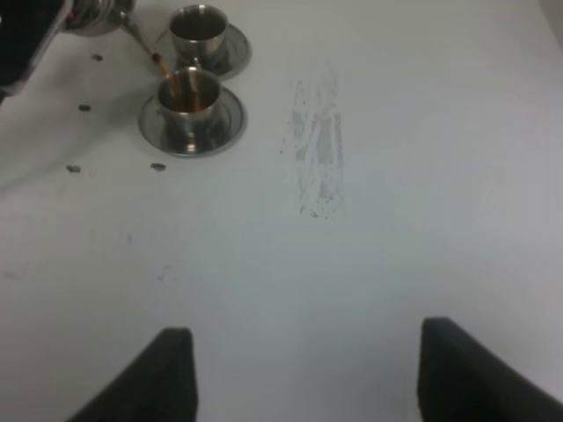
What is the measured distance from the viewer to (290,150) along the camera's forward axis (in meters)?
0.479

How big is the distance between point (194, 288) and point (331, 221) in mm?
121

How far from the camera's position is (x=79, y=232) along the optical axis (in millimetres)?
423

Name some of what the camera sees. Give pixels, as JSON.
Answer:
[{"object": "spout", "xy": [139, 37]}]

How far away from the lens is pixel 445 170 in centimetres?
47.0

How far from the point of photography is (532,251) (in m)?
0.423

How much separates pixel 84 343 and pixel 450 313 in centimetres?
25.9

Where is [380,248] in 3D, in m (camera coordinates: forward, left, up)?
(0.420, -0.076, -0.029)

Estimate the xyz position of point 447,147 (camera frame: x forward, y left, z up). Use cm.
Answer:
(48.7, -14.8, 5.8)

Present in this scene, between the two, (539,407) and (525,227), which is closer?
(539,407)

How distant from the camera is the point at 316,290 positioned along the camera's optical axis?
1.303 feet

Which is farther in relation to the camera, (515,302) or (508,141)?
(508,141)

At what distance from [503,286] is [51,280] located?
33.5cm

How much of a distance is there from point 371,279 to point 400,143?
0.146 metres

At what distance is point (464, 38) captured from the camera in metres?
0.581

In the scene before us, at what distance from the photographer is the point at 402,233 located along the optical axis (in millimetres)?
429

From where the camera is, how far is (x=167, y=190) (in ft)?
1.474
